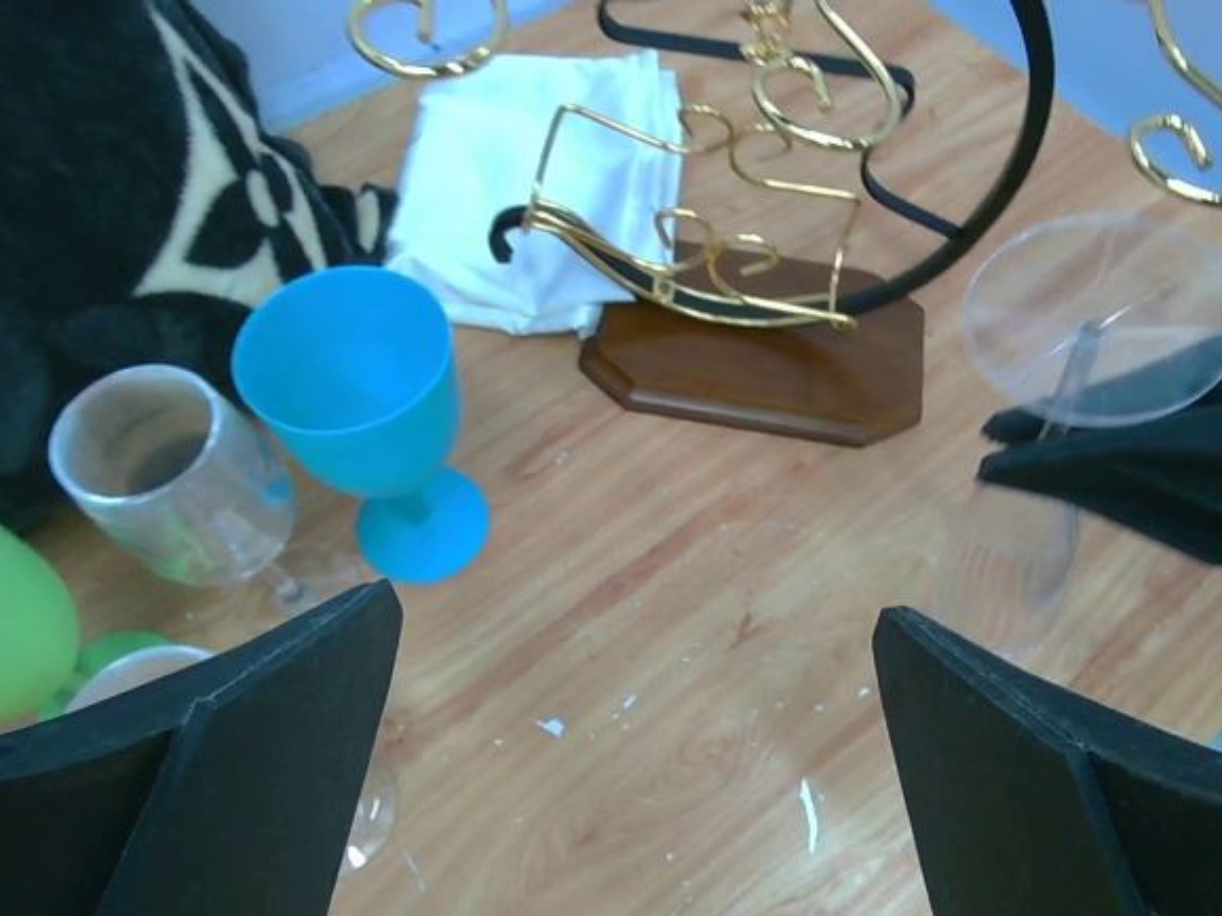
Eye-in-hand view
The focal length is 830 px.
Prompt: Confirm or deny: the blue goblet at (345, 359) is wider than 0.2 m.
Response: no

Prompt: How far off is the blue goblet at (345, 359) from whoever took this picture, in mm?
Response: 373 mm

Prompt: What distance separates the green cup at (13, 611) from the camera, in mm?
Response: 292 mm

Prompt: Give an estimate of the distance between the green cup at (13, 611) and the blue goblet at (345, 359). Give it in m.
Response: 0.161 m

